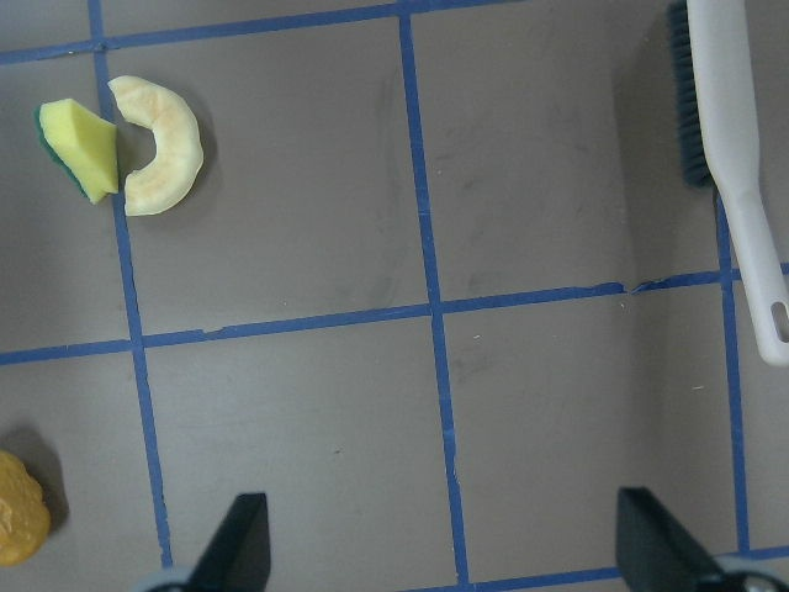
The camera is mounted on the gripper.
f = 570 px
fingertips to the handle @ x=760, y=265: 0.339m
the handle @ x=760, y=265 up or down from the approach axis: up
